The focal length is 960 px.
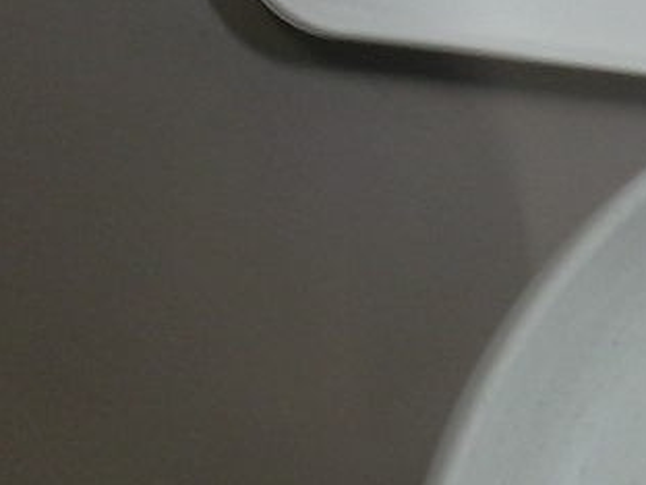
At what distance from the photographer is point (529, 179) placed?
12.83 inches

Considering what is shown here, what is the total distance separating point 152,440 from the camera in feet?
0.865

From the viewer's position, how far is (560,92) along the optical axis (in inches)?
13.17

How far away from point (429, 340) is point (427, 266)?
23 mm

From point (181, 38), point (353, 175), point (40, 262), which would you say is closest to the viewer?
point (40, 262)

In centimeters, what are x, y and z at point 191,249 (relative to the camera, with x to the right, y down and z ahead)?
(-3.7, 0.2, 27.2)

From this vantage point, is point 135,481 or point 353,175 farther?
point 353,175

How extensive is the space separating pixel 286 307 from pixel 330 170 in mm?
44

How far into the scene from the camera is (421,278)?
305 mm

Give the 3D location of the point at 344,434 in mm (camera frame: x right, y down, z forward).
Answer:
(6, 56, 289)

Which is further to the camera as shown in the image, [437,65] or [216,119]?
[437,65]

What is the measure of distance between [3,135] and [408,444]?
149 millimetres

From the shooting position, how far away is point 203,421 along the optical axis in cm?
27.0

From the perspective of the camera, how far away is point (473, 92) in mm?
319

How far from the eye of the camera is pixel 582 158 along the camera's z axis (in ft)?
1.105

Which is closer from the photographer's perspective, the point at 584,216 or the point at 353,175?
the point at 353,175

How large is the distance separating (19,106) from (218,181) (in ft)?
0.191

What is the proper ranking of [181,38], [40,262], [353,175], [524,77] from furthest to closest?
[524,77] → [353,175] → [181,38] → [40,262]

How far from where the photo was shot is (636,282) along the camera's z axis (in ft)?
0.570

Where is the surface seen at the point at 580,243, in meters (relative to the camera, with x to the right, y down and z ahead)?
(0.044, 0.000, 0.163)

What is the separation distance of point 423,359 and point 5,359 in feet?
0.409

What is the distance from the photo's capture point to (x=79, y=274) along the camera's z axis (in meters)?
0.258

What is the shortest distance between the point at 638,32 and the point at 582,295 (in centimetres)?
21.4
